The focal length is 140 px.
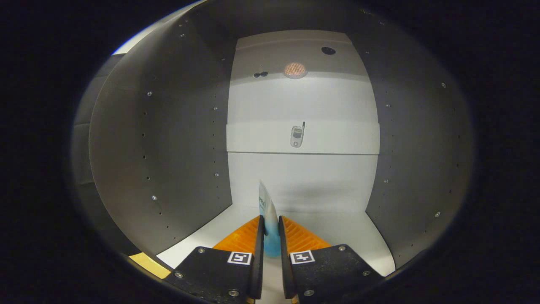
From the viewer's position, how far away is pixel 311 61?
25.1cm

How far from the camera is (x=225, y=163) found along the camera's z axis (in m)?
0.322

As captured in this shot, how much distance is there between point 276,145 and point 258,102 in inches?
4.90

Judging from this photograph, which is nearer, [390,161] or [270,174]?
[390,161]

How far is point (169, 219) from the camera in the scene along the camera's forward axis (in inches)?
6.04

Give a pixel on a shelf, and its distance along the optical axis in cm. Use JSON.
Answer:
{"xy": [337, 137], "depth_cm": 26.2}

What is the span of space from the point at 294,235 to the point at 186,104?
26.6 centimetres

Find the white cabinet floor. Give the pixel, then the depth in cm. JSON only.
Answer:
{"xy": [337, 230], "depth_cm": 21.6}

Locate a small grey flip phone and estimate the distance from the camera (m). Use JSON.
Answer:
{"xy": [297, 135], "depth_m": 0.284}

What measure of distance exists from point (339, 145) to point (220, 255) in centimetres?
28.3

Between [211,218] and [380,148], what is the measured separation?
40.9 centimetres

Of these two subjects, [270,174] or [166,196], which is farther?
[270,174]

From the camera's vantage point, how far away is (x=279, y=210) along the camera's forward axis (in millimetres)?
315

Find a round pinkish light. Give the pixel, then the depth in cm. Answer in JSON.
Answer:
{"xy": [295, 70], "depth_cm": 26.5}

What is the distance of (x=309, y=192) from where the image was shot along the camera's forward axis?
0.292 m

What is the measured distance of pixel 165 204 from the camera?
15.3cm

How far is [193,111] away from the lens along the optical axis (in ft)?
0.688

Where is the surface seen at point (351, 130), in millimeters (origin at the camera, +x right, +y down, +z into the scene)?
(163, -64, 252)

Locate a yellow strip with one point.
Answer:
(147, 265)

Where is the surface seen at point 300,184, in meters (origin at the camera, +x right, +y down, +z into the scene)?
(0.058, 0.067, 0.295)

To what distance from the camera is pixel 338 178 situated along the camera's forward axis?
27.2 cm

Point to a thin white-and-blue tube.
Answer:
[268, 219]
